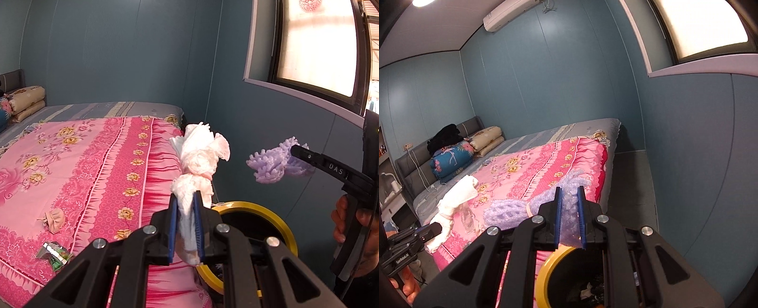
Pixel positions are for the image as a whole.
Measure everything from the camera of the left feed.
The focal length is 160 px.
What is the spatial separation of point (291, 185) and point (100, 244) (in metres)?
0.58

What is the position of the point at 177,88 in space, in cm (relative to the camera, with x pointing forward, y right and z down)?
(163.8, -12.3, -69.6)

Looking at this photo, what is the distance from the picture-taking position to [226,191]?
3.484ft

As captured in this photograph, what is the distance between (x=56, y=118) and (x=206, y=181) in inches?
62.23

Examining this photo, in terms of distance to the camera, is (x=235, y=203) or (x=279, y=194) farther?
(x=279, y=194)

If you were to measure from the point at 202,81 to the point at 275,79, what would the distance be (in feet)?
3.11

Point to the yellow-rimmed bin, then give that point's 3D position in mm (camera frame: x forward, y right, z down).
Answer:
[276,221], at (380, 246, 186)

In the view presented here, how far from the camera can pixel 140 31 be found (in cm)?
128.3

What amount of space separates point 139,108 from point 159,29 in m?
0.90

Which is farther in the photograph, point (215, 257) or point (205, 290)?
point (205, 290)

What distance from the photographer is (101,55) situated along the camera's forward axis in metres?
1.34

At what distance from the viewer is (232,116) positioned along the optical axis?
3.471ft

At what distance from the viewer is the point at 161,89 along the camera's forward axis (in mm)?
1626

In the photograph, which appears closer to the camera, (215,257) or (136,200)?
(215,257)

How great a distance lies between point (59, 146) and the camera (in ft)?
2.18

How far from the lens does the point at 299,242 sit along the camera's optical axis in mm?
382

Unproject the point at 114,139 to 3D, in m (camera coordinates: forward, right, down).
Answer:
(0.797, -0.396, -0.078)

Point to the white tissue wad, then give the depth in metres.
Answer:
(200,157), 0.142 metres

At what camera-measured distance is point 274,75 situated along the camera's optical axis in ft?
2.66
